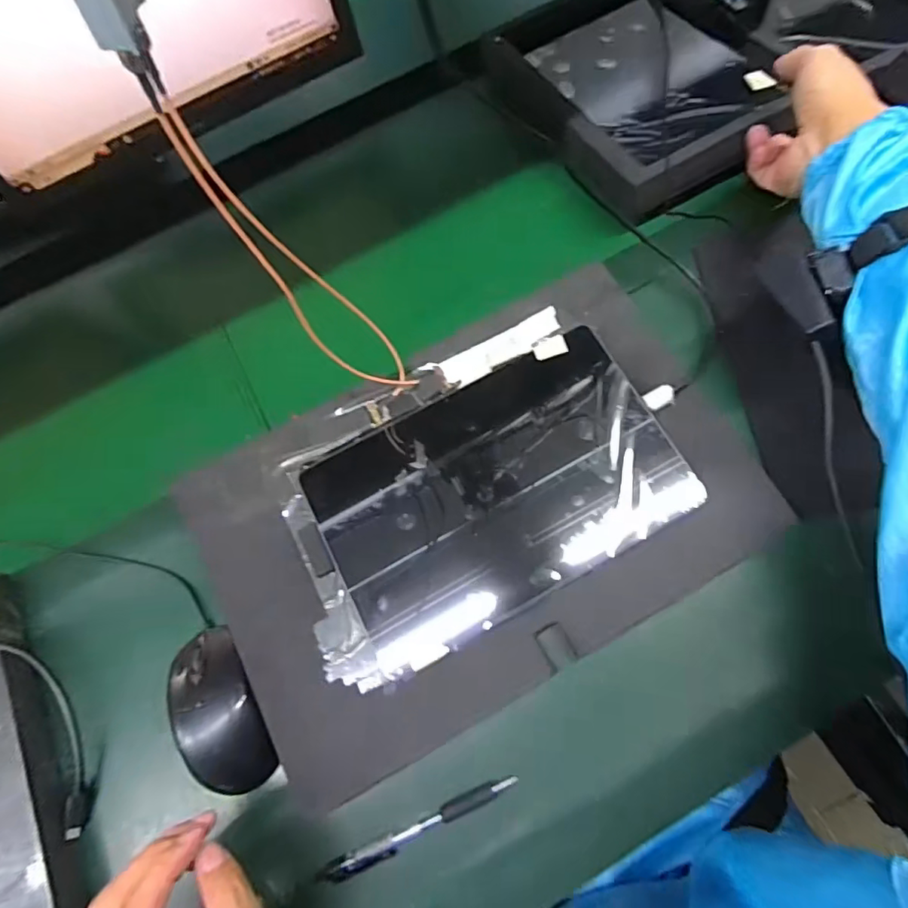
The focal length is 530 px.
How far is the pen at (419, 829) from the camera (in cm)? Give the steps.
Edges: (320, 881), (518, 779)
Actual size across the view ≈ 14.8 cm
Size in pixels = sqrt((518 - 320)^2 + (881 - 779)^2) = 223 px
Depth = focal length * actual size / size in pixels = 530 * 14.8 / 223 = 35.2 cm
